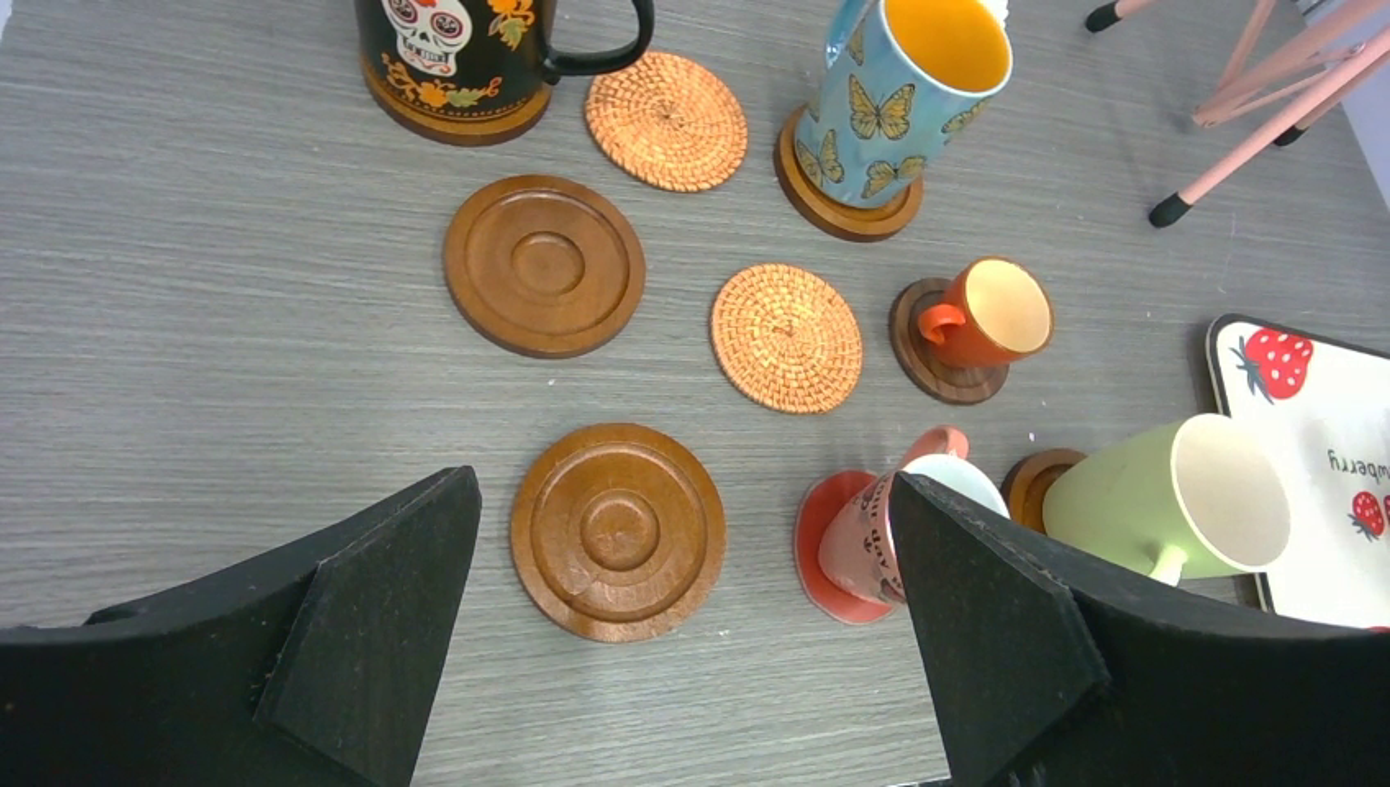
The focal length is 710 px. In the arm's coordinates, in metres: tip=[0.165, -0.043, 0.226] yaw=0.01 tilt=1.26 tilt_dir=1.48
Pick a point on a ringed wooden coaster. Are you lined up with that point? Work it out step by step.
Ringed wooden coaster: at (620, 536)
Going straight down, the gripper lands at: (554, 586)
Gap right in the image ≈ 0.031 m
Gap up in the image ≈ 0.026 m
Image right, in the arm's axes = (cos(yaw), sin(yaw)) = (cos(0.01), sin(0.01)) = (1.000, 0.010)
Image up, in the arm's axes = (-sin(yaw), cos(yaw)) = (-0.010, 1.000)
Move = gap right * image right + gap up * image up = 0.031 * (1.000, 0.010) + 0.026 * (-0.010, 1.000) = (0.031, 0.026) m
Goal = tip + move = (0.165, -0.043) + (0.031, 0.026) = (0.196, -0.017) m
Distance to move = sqrt(0.031^2 + 0.026^2) = 0.040 m
Lined up (within 0.02 m)? 0.040 >= 0.02, so no
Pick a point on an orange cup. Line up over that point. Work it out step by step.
Orange cup: at (987, 327)
Going straight down, the gripper lands at: (554, 586)
Gap right in the image ≈ 0.227 m
Gap up in the image ≈ 0.146 m
Image right, in the arm's axes = (cos(yaw), sin(yaw)) = (cos(0.01), sin(0.01)) = (1.000, 0.010)
Image up, in the arm's axes = (-sin(yaw), cos(yaw)) = (-0.010, 1.000)
Move = gap right * image right + gap up * image up = 0.227 * (1.000, 0.010) + 0.146 * (-0.010, 1.000) = (0.226, 0.148) m
Goal = tip + move = (0.165, -0.043) + (0.226, 0.148) = (0.391, 0.105) m
Distance to move = sqrt(0.226^2 + 0.148^2) = 0.270 m
Already lined up (within 0.02 m)? 0.270 >= 0.02, so no
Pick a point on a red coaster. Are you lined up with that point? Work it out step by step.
Red coaster: at (831, 492)
Going straight down, the gripper lands at: (554, 586)
Gap right in the image ≈ 0.153 m
Gap up in the image ≈ 0.057 m
Image right, in the arm's axes = (cos(yaw), sin(yaw)) = (cos(0.01), sin(0.01)) = (1.000, 0.010)
Image up, in the arm's axes = (-sin(yaw), cos(yaw)) = (-0.010, 1.000)
Move = gap right * image right + gap up * image up = 0.153 * (1.000, 0.010) + 0.057 * (-0.010, 1.000) = (0.152, 0.059) m
Goal = tip + move = (0.165, -0.043) + (0.152, 0.059) = (0.317, 0.016) m
Distance to move = sqrt(0.152^2 + 0.059^2) = 0.163 m
Lined up (within 0.02 m)? 0.163 >= 0.02, so no
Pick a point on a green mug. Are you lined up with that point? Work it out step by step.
Green mug: at (1171, 504)
Going straight down, the gripper lands at: (554, 586)
Gap right in the image ≈ 0.284 m
Gap up in the image ≈ 0.038 m
Image right, in the arm's axes = (cos(yaw), sin(yaw)) = (cos(0.01), sin(0.01)) = (1.000, 0.010)
Image up, in the arm's axes = (-sin(yaw), cos(yaw)) = (-0.010, 1.000)
Move = gap right * image right + gap up * image up = 0.284 * (1.000, 0.010) + 0.038 * (-0.010, 1.000) = (0.284, 0.041) m
Goal = tip + move = (0.165, -0.043) + (0.284, 0.041) = (0.449, -0.002) m
Distance to move = sqrt(0.284^2 + 0.041^2) = 0.287 m
Lined up (within 0.02 m)? 0.287 >= 0.02, so no
